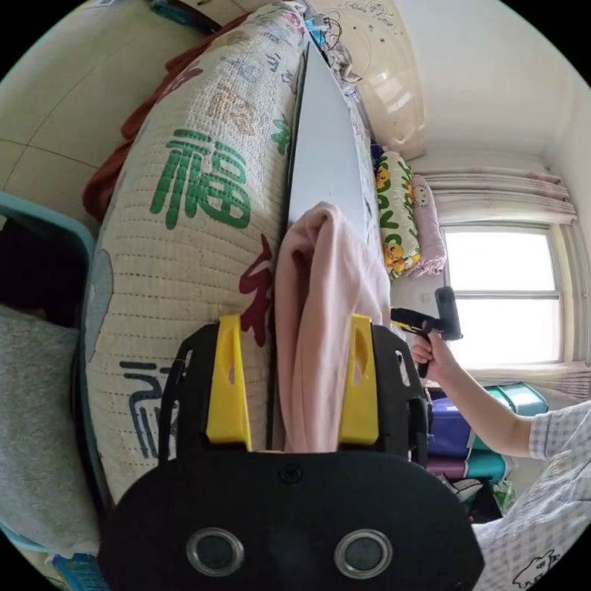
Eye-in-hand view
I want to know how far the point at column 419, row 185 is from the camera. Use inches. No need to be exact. 64 in.
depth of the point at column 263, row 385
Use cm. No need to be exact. 21 cm.
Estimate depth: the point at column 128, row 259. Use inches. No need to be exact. 5 in.
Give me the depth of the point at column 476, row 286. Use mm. 1875 mm.
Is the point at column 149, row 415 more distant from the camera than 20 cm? Nope.
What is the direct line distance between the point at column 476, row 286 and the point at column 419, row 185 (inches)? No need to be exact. 52 in.
